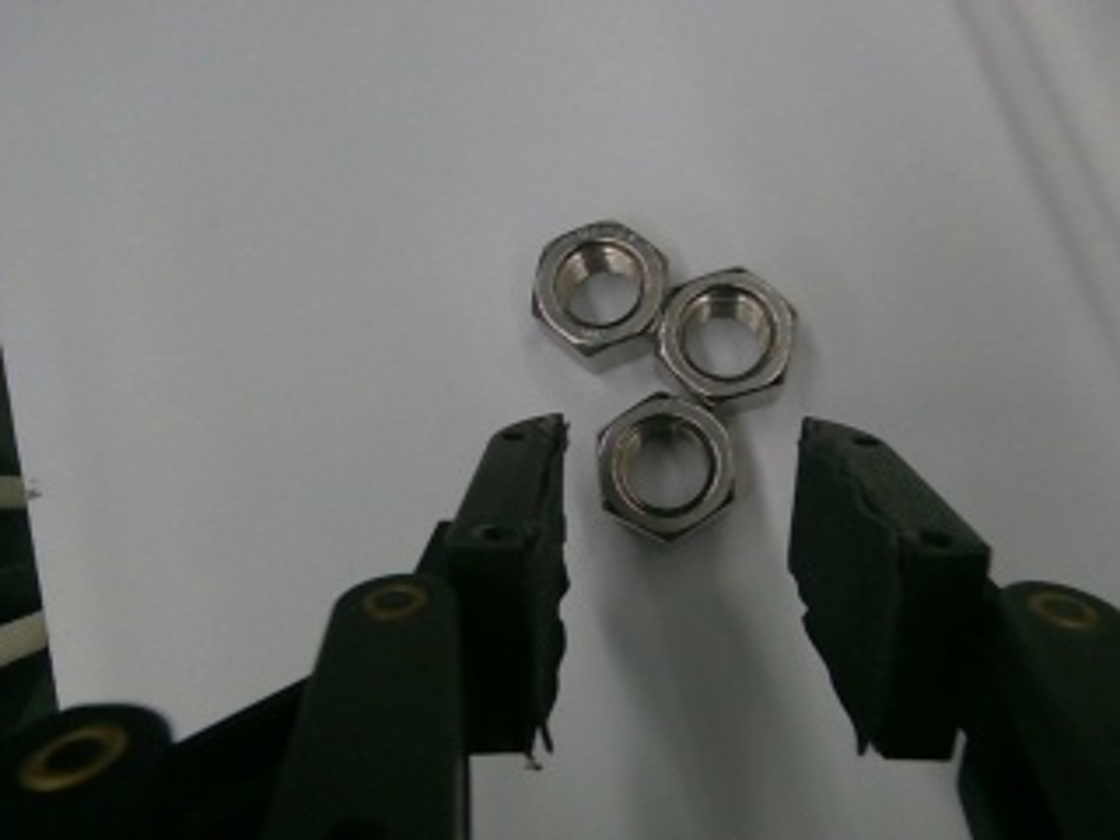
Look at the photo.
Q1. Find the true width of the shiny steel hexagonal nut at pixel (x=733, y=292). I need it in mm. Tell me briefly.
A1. It's about 21 millimeters across.

